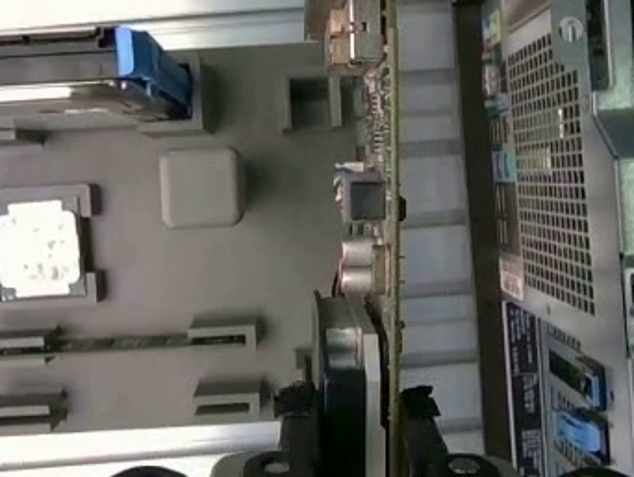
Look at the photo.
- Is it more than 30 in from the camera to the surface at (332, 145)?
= no
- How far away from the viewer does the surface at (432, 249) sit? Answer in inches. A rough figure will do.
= 16
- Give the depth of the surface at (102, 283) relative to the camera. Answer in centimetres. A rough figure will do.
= 40
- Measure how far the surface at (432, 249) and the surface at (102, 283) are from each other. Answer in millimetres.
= 184
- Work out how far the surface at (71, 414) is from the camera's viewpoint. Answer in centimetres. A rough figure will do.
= 41
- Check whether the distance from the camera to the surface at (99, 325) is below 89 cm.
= yes
